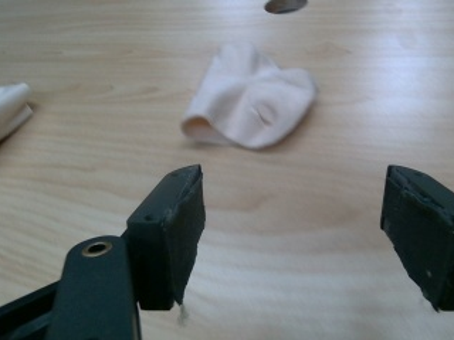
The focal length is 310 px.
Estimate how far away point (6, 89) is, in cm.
28.0
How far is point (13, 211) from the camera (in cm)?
21.1
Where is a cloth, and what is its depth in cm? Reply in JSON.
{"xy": [253, 98], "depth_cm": 21.8}
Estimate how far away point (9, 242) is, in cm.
19.4
